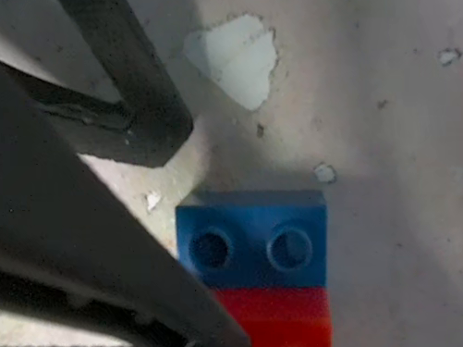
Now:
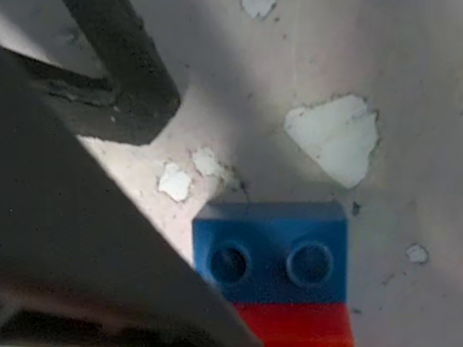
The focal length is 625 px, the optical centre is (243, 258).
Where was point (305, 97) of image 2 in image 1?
[201, 20]
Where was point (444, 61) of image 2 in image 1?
out of view
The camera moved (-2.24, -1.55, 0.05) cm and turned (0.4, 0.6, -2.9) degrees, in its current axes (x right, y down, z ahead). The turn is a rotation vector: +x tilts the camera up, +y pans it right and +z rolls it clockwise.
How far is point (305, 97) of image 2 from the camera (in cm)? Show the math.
In image 1: (201, 20)
Lens distortion: small, but non-square pixels can throw off triangulation
Depth ≈ 14.0 cm
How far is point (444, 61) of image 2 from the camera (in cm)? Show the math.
In image 1: out of view, so can't triangulate
Depth ≈ 13.7 cm
